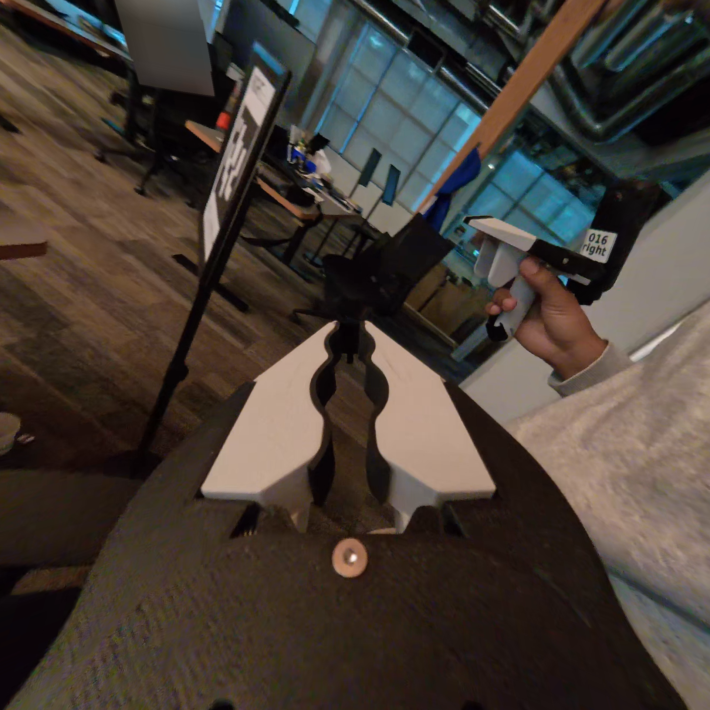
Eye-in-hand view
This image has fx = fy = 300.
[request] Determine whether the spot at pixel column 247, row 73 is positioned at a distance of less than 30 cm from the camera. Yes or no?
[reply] No
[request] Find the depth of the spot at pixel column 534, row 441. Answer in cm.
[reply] 26.2
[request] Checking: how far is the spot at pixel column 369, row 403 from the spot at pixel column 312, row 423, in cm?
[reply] 203.5
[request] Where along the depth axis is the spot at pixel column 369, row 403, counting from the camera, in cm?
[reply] 208.7
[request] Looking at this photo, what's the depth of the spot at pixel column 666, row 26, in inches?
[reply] 60.3
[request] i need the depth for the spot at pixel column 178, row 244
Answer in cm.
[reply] 209.2
